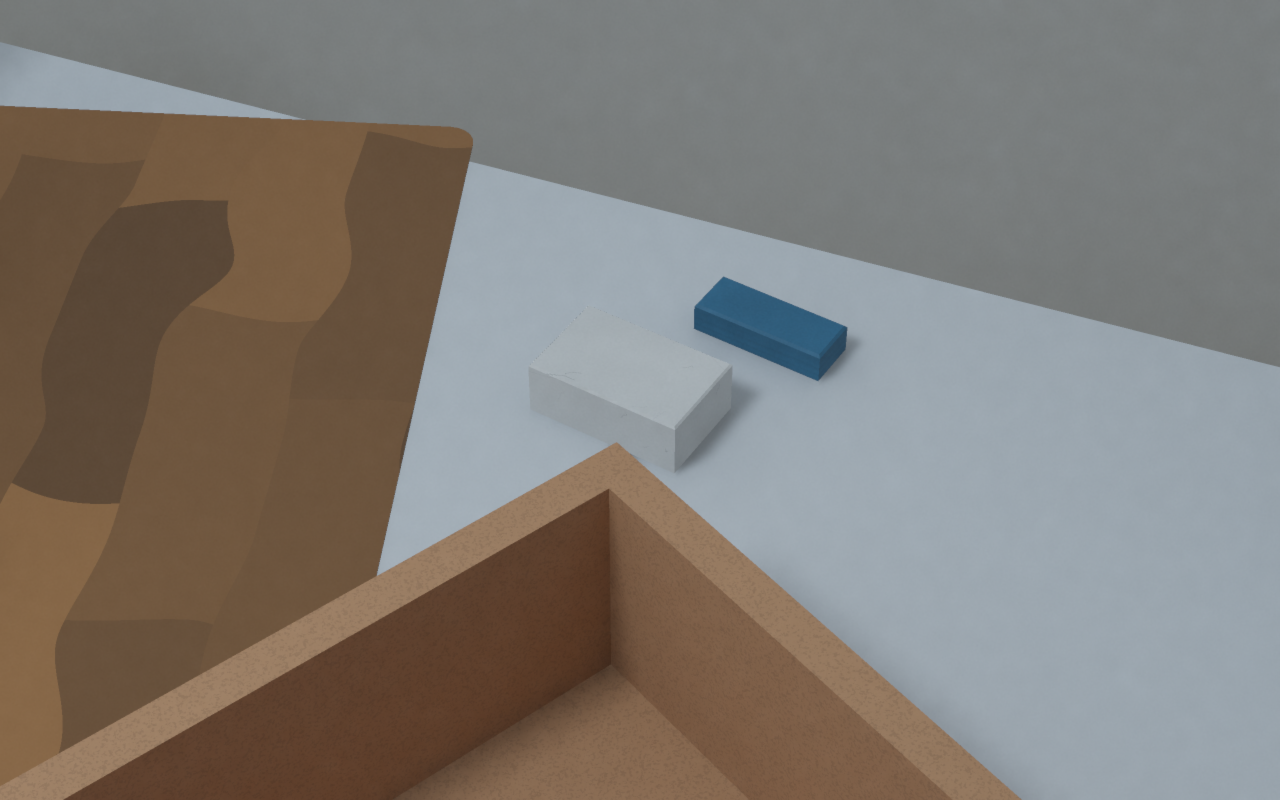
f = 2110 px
distance from camera to the spot at (244,726): 51.0 cm.
viewer distance to the block at (770,328): 69.6 cm.
range delta the spot at (585,451) minus the spot at (467,704): 10.4 cm.
